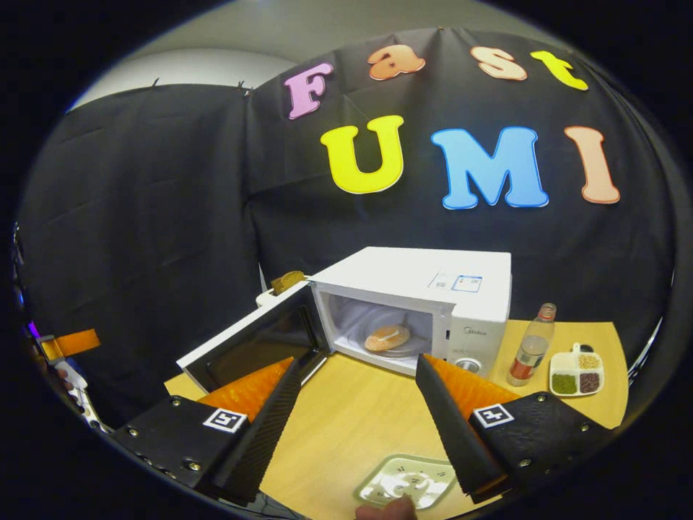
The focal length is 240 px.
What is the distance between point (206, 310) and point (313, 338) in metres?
0.832

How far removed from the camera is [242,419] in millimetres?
63

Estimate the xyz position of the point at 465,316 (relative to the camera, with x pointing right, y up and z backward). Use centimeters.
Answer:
(16.1, -8.7, -27.7)

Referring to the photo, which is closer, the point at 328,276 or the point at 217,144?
the point at 328,276

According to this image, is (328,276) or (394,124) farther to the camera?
(394,124)

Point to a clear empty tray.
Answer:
(406, 482)

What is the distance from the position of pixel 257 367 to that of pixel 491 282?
45.7 cm

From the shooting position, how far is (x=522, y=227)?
0.511 meters

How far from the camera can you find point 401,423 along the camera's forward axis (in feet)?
1.035

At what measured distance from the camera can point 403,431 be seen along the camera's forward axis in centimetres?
29.6

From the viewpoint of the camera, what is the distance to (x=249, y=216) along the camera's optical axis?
1.004 m

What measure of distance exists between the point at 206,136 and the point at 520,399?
4.765ft

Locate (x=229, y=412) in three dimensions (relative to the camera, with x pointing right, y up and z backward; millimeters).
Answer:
(-49, -69, -66)

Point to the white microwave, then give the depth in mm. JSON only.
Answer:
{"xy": [425, 289], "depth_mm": 369}

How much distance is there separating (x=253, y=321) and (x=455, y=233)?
603 millimetres

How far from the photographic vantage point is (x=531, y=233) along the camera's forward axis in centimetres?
49.8

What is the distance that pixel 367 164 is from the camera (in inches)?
29.00

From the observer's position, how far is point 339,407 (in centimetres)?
38.3

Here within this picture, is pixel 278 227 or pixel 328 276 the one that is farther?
pixel 278 227

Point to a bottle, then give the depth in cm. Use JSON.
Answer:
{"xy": [528, 354], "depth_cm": 28.0}
